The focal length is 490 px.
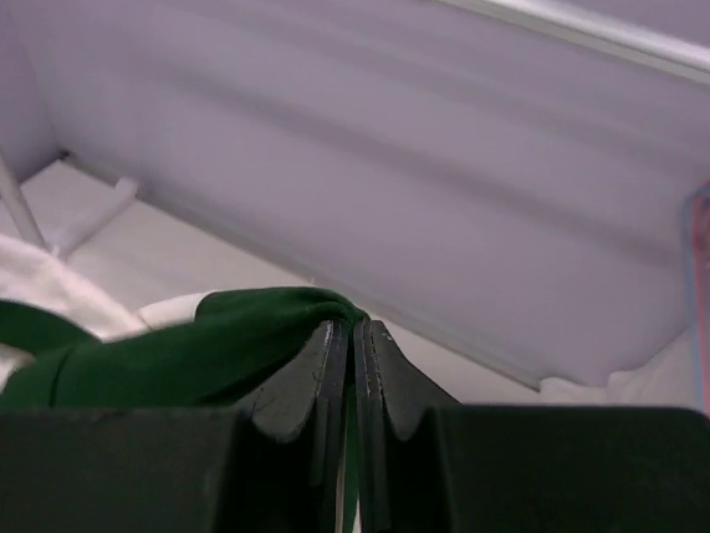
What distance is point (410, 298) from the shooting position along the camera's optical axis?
0.738 metres

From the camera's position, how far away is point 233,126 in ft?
2.188

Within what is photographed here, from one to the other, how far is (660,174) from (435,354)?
0.374 m

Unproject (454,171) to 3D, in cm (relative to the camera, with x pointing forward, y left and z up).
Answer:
(56.3, -11.4, 10.9)

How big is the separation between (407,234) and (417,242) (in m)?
0.017

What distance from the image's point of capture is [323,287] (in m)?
0.772

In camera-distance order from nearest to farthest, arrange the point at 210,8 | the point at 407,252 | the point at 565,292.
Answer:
the point at 210,8 → the point at 565,292 → the point at 407,252

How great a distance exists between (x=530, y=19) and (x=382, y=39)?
0.289 meters

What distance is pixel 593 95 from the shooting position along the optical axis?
0.445 metres

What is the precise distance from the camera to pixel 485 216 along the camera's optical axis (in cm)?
58.4

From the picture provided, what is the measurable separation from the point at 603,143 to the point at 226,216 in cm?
56.3

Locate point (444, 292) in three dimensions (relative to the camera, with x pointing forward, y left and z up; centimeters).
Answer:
(69.9, -12.7, -3.6)

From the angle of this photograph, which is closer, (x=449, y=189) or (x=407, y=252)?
(x=449, y=189)

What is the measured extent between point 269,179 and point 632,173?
0.457 metres

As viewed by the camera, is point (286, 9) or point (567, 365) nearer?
point (286, 9)

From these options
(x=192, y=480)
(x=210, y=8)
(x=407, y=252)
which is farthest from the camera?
(x=407, y=252)

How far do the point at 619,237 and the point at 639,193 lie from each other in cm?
5.7

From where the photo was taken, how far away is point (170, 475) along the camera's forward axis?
3.1 centimetres

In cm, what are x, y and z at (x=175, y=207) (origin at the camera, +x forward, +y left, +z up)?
(82.6, 30.3, 10.0)

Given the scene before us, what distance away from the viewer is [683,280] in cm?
52.6

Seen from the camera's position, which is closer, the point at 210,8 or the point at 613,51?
the point at 613,51

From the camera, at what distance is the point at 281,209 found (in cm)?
73.5

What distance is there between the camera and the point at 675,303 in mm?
549
